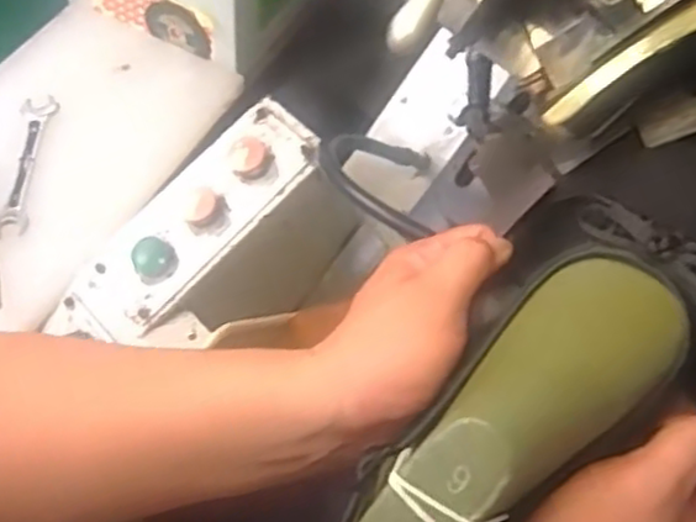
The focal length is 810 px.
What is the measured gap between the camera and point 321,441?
1.250 feet

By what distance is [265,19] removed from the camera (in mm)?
908

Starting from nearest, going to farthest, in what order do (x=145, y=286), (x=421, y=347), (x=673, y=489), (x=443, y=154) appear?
(x=673, y=489) < (x=421, y=347) < (x=145, y=286) < (x=443, y=154)

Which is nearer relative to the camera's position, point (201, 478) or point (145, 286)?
point (201, 478)

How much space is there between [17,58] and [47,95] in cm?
7.0

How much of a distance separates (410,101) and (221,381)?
0.52 metres

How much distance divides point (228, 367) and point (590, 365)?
0.16 m

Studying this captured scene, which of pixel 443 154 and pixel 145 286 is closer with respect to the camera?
pixel 145 286

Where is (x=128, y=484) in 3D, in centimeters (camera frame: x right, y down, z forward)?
(-10.0, 10.1, 37.5)

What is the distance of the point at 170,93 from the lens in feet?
2.86

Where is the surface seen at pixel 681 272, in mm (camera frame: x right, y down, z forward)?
(132, 4, 331)

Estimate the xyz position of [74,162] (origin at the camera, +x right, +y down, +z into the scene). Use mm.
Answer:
(-279, -101, 813)

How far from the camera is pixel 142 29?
36.03 inches

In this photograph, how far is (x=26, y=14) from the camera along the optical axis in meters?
0.95

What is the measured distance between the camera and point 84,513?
0.38m

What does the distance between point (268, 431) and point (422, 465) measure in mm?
87

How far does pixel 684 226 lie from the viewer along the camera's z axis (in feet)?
1.11

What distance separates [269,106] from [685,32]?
44.4cm

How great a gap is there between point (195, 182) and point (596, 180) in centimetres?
41.4

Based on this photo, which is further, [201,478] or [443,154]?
[443,154]

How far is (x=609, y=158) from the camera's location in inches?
15.03

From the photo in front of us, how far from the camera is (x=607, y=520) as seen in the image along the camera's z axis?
1.073ft

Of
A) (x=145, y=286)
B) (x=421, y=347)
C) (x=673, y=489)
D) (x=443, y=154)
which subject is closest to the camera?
(x=673, y=489)
